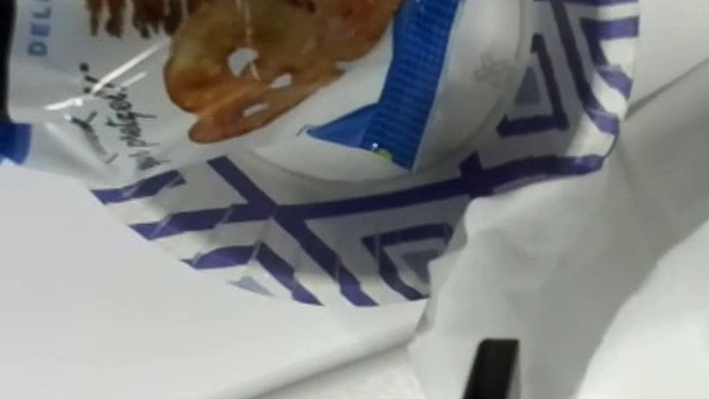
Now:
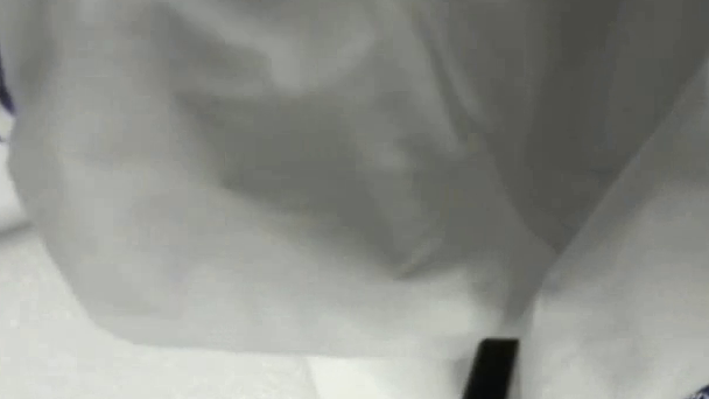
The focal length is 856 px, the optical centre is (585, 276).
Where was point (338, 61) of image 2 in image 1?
[643, 238]
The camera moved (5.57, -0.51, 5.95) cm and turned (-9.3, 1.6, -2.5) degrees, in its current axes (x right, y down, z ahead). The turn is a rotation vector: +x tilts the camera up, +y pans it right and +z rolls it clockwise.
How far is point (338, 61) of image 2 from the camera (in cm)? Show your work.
Match in image 1: (643, 238)
Lens distortion: small
Corrected for the turn = (643, 238) rotated by (9.3, -1.6, 2.5) degrees = (625, 99)
Disparity in x = 625 − 338 = 287 px
Pixels from centre = 625 − 585 = 40 px
Depth = (focal length × move right − pixels from centre × move ahead) / disparity = (856 × 5.57 − 40 × 5.95) / 287 = (4767.92 − 238) / 287 = 4529.92 / 287 = 15.8 cm
